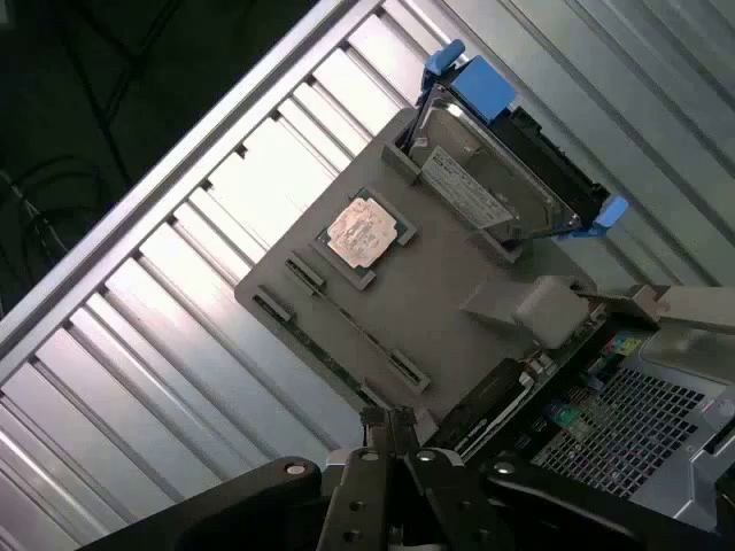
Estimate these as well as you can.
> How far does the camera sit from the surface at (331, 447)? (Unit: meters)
~0.366 meters
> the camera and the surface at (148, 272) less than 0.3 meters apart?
nope
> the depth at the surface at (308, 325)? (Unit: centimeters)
~35.7 centimeters
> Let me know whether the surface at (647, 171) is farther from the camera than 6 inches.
yep
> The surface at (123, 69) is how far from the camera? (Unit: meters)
~1.163 meters
